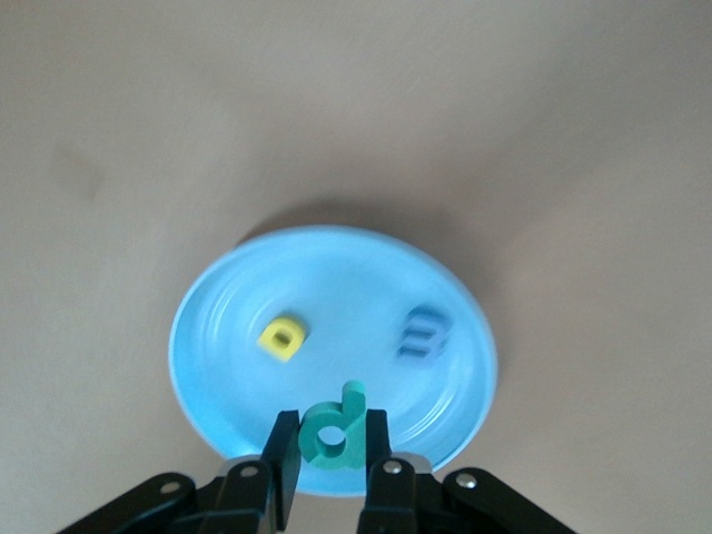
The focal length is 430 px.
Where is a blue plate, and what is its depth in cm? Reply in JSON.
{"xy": [354, 284], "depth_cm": 25.5}
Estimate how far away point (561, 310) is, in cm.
26.0
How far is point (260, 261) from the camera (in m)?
0.250
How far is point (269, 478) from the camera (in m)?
0.115
